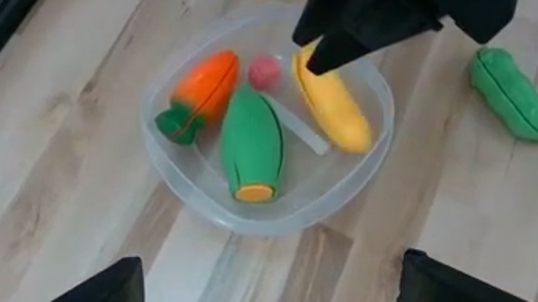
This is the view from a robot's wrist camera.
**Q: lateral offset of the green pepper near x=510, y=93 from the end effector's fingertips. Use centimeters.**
21.5 centimetres to the right

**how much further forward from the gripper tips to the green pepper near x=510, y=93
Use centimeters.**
29.6 centimetres

